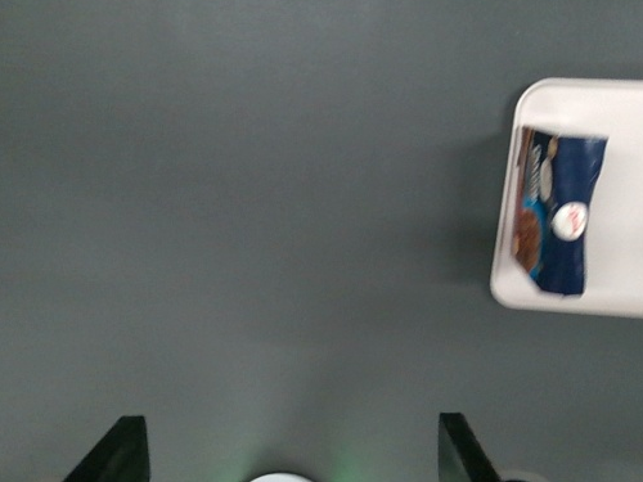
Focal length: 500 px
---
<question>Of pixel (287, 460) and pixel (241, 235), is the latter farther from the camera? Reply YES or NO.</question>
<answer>NO</answer>
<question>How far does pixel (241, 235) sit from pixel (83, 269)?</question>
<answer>20.3 centimeters</answer>
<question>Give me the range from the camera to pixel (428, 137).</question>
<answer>51.7 centimeters</answer>
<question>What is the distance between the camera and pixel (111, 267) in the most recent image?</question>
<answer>59.6 centimeters</answer>
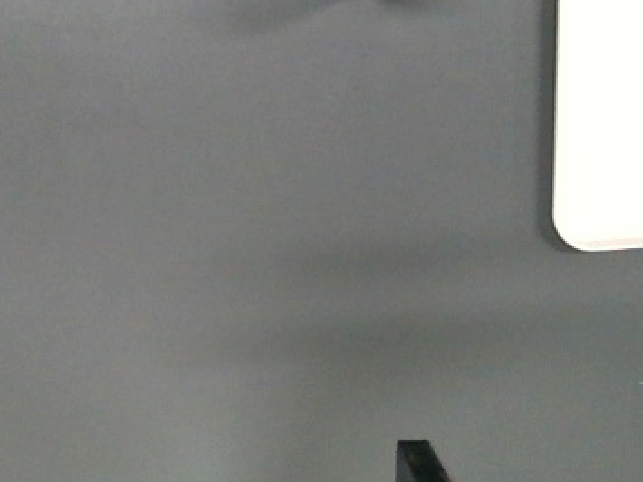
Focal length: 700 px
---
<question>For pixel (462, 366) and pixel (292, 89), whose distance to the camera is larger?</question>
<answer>pixel (462, 366)</answer>
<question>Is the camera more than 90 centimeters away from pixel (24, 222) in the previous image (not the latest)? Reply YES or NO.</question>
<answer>NO</answer>
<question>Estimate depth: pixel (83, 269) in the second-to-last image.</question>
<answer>60.0 centimeters</answer>
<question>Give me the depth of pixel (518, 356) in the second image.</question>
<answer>59.7 centimeters</answer>
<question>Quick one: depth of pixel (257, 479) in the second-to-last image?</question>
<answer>66.3 centimeters</answer>
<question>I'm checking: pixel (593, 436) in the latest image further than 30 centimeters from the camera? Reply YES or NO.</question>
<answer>YES</answer>
